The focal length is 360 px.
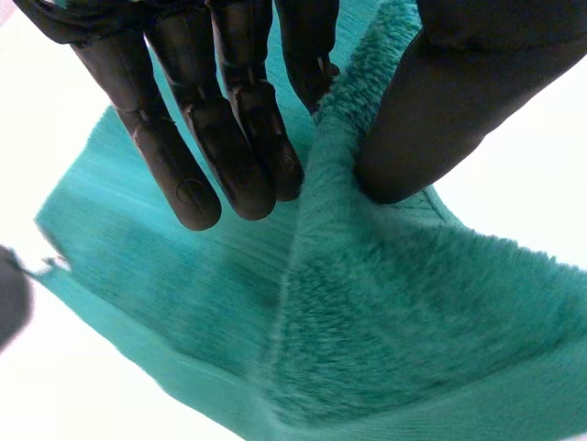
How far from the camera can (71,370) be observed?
0.242 m

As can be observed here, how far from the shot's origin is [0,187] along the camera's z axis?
31.6cm

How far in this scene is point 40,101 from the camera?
1.165ft

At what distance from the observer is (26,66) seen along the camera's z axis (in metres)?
0.385

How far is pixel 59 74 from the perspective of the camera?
36.7 cm

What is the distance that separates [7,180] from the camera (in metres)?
0.318
